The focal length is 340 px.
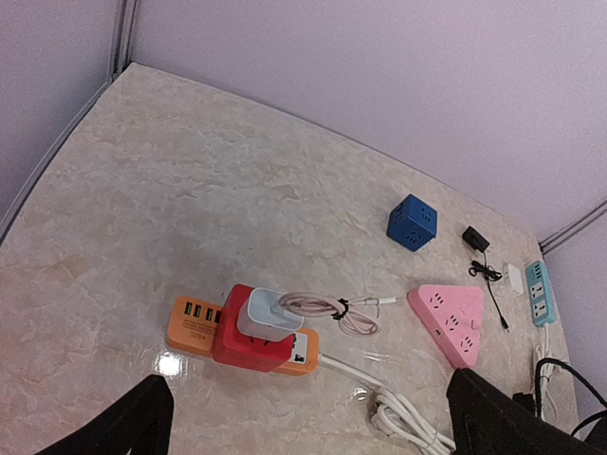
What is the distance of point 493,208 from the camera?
0.76m

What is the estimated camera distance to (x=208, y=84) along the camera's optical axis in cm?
56.1

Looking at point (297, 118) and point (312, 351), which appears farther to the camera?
point (297, 118)

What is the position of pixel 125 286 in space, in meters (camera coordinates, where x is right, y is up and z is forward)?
(-0.190, -0.063, 0.319)

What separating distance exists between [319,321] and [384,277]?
5.43 inches

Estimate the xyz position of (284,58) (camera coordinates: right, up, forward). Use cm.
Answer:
(-3.5, 28.6, 51.5)

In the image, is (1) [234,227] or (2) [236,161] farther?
(2) [236,161]

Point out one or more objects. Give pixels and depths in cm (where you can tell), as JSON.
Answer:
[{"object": "table", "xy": [191, 171], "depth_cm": 43.6}, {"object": "orange power strip", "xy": [191, 327], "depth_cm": 29.9}, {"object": "thin pink cable", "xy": [327, 307]}, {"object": "white plug", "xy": [267, 316], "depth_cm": 23.6}, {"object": "red socket block", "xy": [248, 344], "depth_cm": 25.8}]

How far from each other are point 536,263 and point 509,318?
197 mm

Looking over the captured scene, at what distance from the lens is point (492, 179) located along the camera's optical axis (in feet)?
2.26

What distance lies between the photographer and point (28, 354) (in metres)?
0.23

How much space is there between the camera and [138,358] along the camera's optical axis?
0.940 ft

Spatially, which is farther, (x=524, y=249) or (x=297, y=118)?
(x=524, y=249)

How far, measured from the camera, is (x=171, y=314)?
0.33 metres

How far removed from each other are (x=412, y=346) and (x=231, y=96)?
50.8 centimetres

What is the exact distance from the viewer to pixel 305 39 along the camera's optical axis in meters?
0.48

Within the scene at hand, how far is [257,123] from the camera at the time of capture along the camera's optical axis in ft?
1.79

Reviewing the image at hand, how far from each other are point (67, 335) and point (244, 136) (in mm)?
383
